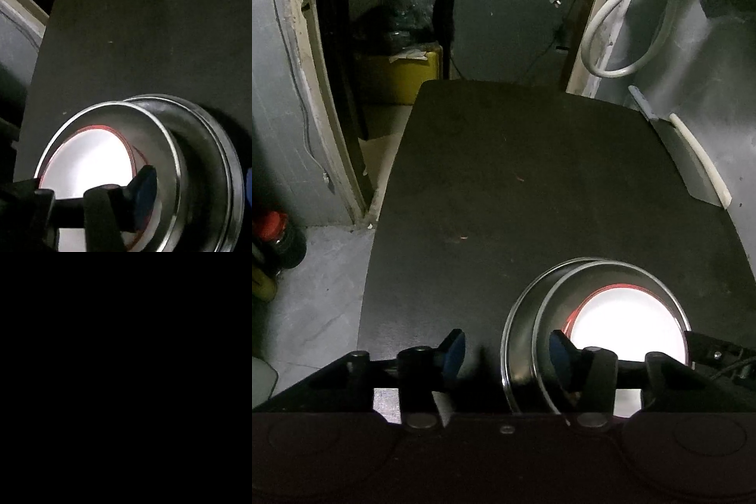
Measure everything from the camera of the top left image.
- Looking at this photo, what's the depth of the outer bowl near [218, 143]? Measure in millimetres. Write numbers in words.
- one hundred eighty-eight millimetres
- How far is the inner bowl near [154, 130] from the outer bowl near [218, 143]? Measure in millimetres. Write numbers in words.
- forty-eight millimetres
- checking depth order, the inner bowl near [154, 130] or the point at [145, 47] nearer the camera?
- the inner bowl near [154, 130]
- What distance separates the point at [145, 47] from the point at [170, 73]? Measure in millimetres. Write numbers in words.
- fifty-three millimetres
- What's the z-distance of the point at [167, 221] from the camera? Measure in millimetres. Write numbers in words.
- one hundred fifty-two millimetres
- Guess how far the point at [170, 73] is from the lens. Measure in millimetres. Write numbers in words.
- two hundred eighty millimetres
- Need depth of the point at [138, 51] from the camera. Measure in millimetres. Write numbers in words.
- three hundred nineteen millimetres
- What's the depth to the point at [138, 125]? Measure in millimetres. Write numbers in words.
- one hundred seventy-three millimetres
